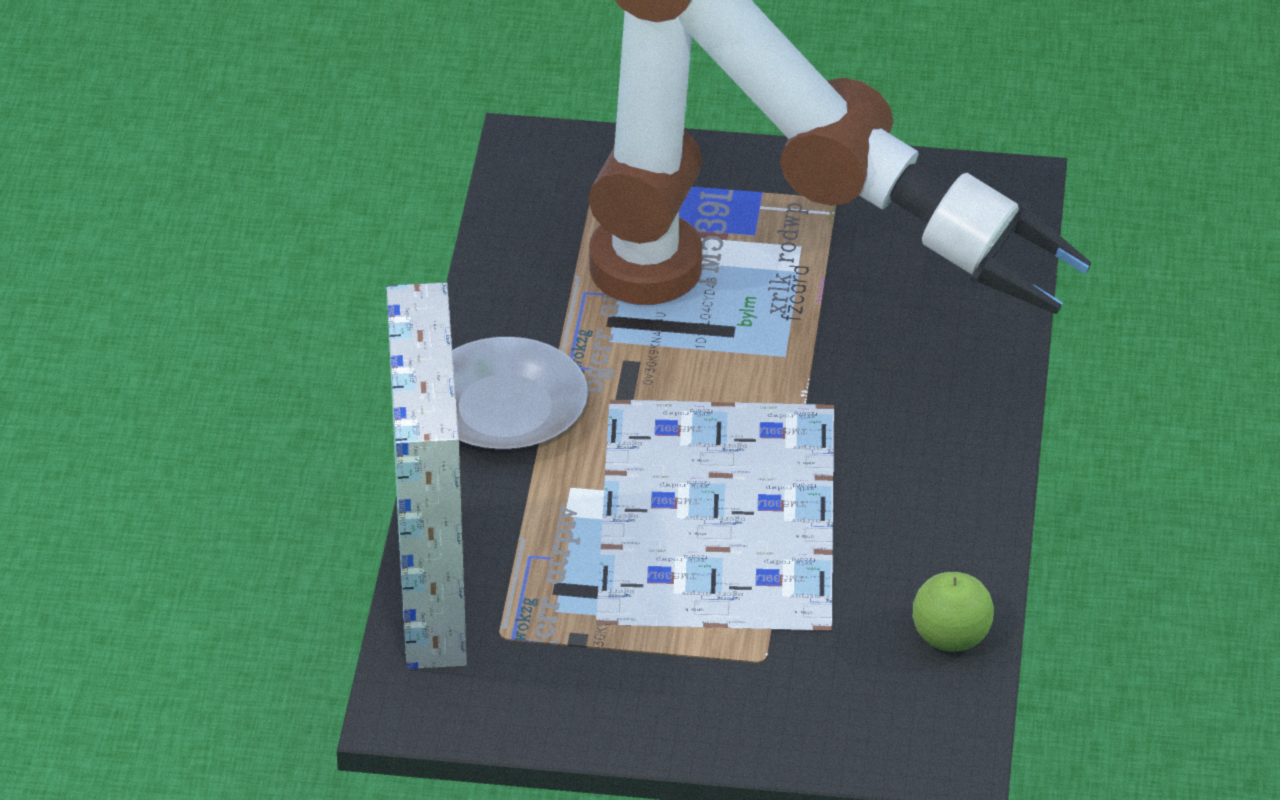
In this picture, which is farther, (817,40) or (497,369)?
(817,40)

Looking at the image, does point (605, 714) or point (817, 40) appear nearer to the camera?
point (605, 714)

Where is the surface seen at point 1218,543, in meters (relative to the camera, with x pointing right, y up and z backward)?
(0.686, -0.170, -5.745)

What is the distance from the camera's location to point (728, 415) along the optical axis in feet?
14.841

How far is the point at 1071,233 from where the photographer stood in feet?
20.217

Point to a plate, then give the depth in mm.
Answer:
(515, 392), 4542 mm

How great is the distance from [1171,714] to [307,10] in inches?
66.12

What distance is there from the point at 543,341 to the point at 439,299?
0.382 m

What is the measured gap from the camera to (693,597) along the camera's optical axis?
4.346 meters

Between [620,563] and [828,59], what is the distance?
84.61 inches

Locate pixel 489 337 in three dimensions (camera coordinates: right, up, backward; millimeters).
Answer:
(-143, 59, -4608)

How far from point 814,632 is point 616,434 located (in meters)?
0.312

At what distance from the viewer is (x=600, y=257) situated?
4.637m

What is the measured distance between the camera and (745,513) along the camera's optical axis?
4.426m

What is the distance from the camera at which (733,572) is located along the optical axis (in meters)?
4.369

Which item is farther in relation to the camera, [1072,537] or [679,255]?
[1072,537]

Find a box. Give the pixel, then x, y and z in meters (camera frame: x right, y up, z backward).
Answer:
(427, 475), at (-0.181, -0.064, -4.126)

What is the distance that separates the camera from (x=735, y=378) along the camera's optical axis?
4562 millimetres

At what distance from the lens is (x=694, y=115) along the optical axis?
249.53 inches
